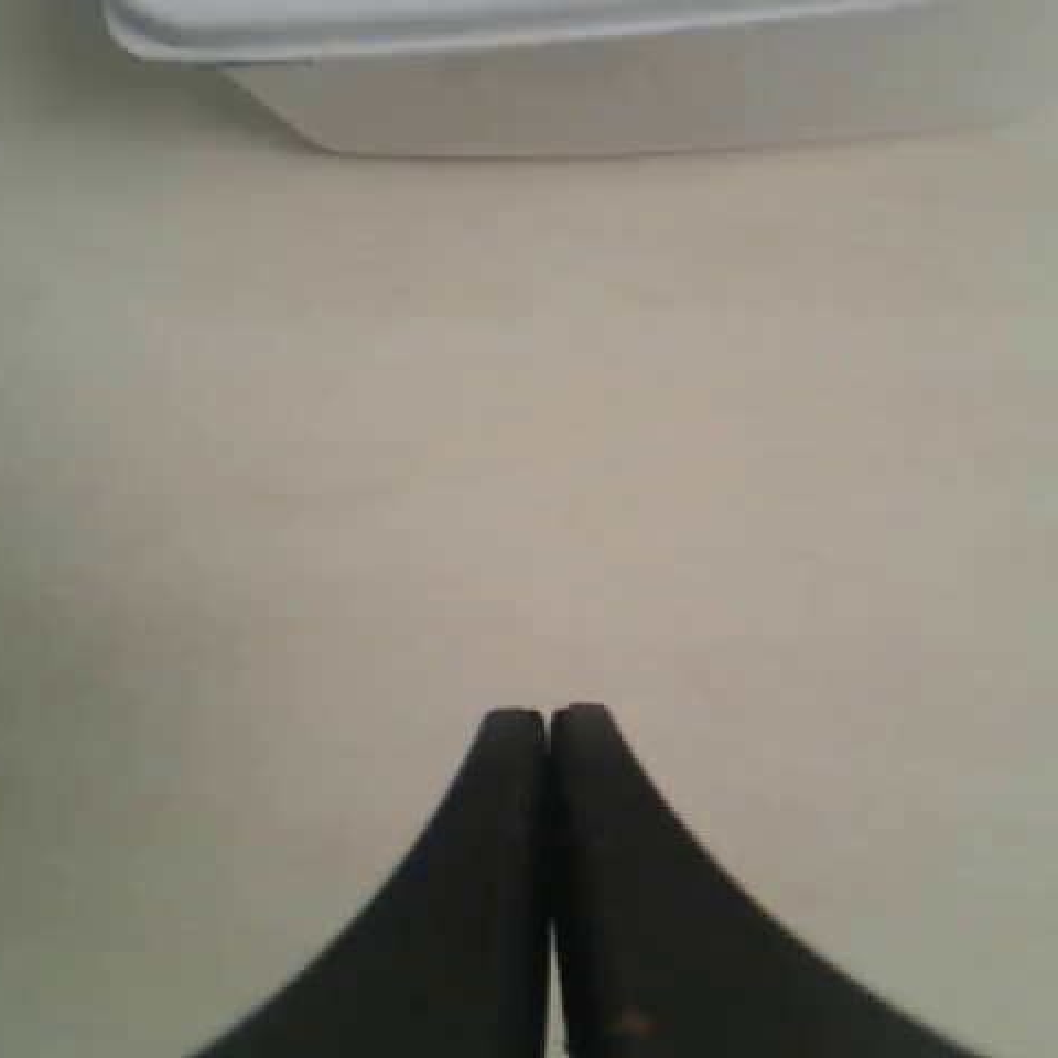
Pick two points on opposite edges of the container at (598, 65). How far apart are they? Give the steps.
True size: about 14.0 cm
Edges: (232, 79), (1008, 79)
Apparent size = 1008 - 232 = 776 px
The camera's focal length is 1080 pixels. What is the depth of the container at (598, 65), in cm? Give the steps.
Distance from the camera = focal length * true size / apparent size = 1080 * 14.0 / 776 = 19.5 cm
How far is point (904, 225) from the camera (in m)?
0.210
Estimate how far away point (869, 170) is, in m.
0.214
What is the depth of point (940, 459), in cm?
20.3
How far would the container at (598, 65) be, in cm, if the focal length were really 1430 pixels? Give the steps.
Distance from the camera = focal length * true size / apparent size = 1430 * 14.0 / 776 = 25.8 cm
